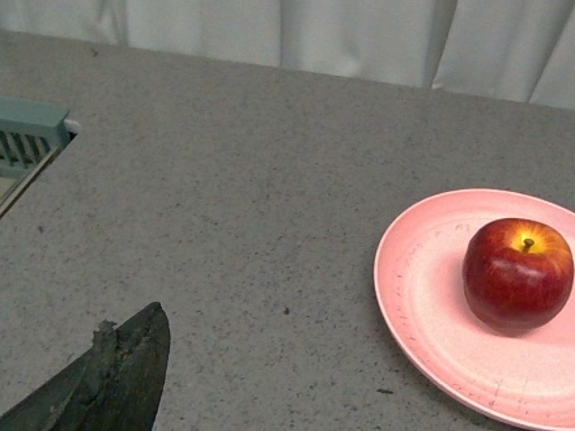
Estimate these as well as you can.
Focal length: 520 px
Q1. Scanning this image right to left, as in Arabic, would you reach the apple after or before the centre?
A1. before

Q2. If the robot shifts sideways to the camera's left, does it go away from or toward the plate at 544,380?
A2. away from

